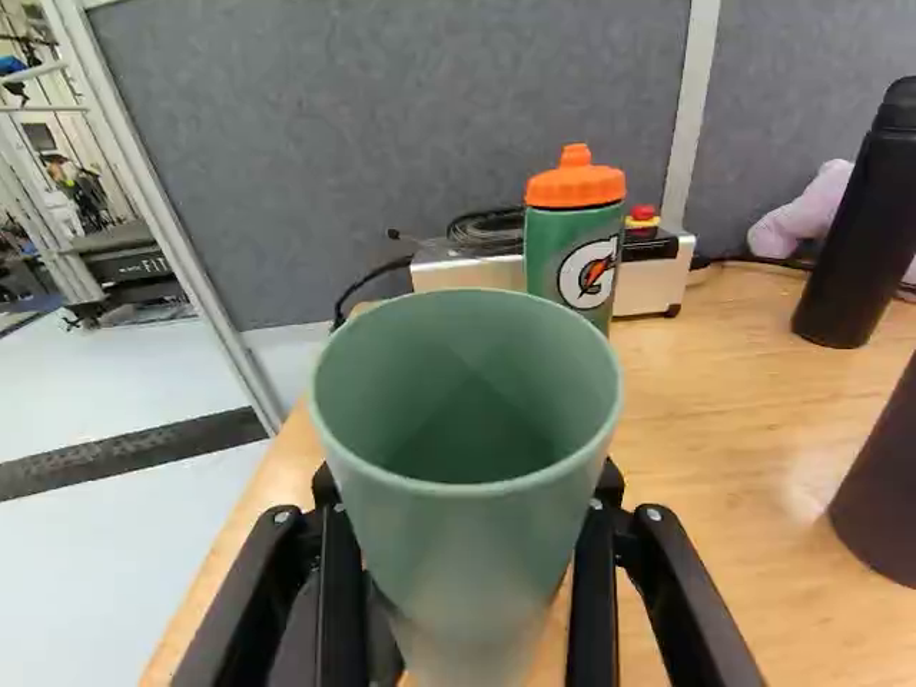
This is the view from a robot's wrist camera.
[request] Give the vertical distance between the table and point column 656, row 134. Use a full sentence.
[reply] Relative to the table, the height of point column 656, row 134 is 7.8 inches.
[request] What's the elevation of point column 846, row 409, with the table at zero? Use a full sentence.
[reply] Measured up from the table, point column 846, row 409 is at 0.0 inches.
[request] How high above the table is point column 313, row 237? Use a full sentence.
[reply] Measured up from the table, point column 313, row 237 is at 4.1 inches.
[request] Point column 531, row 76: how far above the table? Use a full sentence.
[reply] Measured up from the table, point column 531, row 76 is at 11.2 inches.
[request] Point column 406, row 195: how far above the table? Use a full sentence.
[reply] Relative to the table, the height of point column 406, row 195 is 6.0 inches.
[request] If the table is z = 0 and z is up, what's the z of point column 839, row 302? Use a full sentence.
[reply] Relative to the table, the height of point column 839, row 302 is 2.0 inches.
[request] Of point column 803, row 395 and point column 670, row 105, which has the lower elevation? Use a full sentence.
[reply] Of point column 803, row 395 and point column 670, row 105, point column 803, row 395 is lower.
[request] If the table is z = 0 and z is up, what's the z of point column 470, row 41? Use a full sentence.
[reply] Relative to the table, the height of point column 470, row 41 is 13.1 inches.
